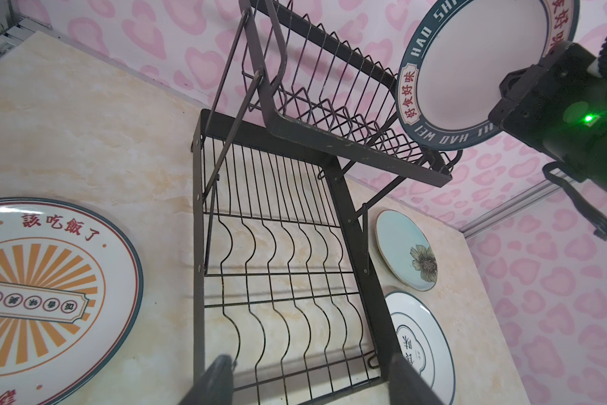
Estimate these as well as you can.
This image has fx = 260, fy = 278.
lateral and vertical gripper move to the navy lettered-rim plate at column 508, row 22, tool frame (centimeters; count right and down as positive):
[22.5, -14.0]
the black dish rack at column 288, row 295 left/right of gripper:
left
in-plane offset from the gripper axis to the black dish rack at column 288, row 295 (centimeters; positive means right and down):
[-3.4, 19.6]
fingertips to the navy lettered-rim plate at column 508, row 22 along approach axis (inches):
11.7
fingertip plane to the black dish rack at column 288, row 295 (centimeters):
25.3
